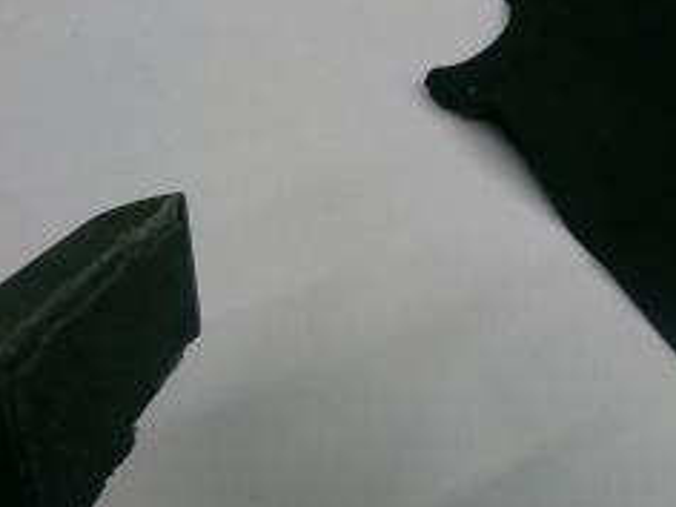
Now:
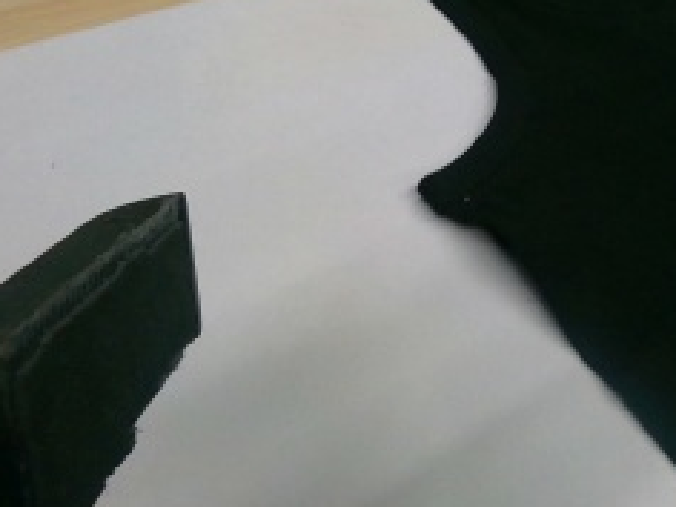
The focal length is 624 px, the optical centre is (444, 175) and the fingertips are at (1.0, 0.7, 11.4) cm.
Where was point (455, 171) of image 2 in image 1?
[463, 70]
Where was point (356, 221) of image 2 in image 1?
[362, 105]
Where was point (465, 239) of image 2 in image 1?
[470, 129]
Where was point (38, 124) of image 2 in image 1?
[64, 3]
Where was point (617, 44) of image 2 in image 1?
out of view
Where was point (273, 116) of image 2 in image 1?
[290, 15]
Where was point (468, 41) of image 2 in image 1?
out of view
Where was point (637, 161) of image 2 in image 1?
[644, 80]
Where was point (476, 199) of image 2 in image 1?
[483, 94]
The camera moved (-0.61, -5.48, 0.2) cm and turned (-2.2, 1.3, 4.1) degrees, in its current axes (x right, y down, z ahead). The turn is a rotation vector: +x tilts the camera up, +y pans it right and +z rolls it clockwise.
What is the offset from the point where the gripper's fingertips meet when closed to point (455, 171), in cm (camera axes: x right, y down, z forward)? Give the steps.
Match in image 1: (463, 70)
Lens distortion: small
With the camera's turn undone = (463, 70) rotated by (2.2, -1.3, -4.1) degrees = (440, 45)
Disparity in y = 45 − 171 = -126 px
Pixels from centre = 45 − 175 = -130 px
Depth = (focal length × move down − pixels from centre × move ahead) ÷ disparity = (624 × (-5.48) − (-130) × 0.2) ÷ (-126) = (-3419.52 − (-26)) ÷ (-126) = -3393.52 ÷ (-126) = 26.9 cm
Right of the camera = (x − centre x) × depth ÷ focal length = (455 − 444) × 26.9 ÷ 624 = 0.5 cm
Down from the camera = (y − centre y) × depth ÷ focal length = (171 − 175) × 26.9 ÷ 624 = -0.2 cm
Offset = (right, down, depth) − fingertips = (0.5, -0.2, 26.9) − (1.0, 0.7, 11.4) = (-0.5, -0.9, 15.5) cm
Would closing now pinch that exact spot? no
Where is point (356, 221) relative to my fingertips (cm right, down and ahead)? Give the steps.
Match in image 1: (362, 105)
Lens distortion: small
With the camera's turn undone = (362, 105) rotated by (2.2, -1.3, -4.1) degrees = (341, 87)
Disparity in y = 87 − 221 = -134 px
Pixels from centre = 87 − 175 = -88 px
Depth = (focal length × move down − pixels from centre × move ahead) ÷ disparity = (624 × (-5.48) − (-88) × 0.2) ÷ (-134) = (-3419.52 − (-17.6)) ÷ (-134) = -3401.92 ÷ (-134) = 25.4 cm
Right of the camera = (x − centre x) × depth ÷ focal length = (356 − 444) × 25.4 ÷ 624 = -3.6 cm
Down from the camera = (y − centre y) × depth ÷ focal length = (221 − 175) × 25.4 ÷ 624 = 1.9 cm
Offset = (right, down, depth) − fingertips = (-3.6, 1.9, 25.4) − (1.0, 0.7, 11.4) = (-4.6, 1.2, 14.0) cm
Would closing now pinch that exact spot? no
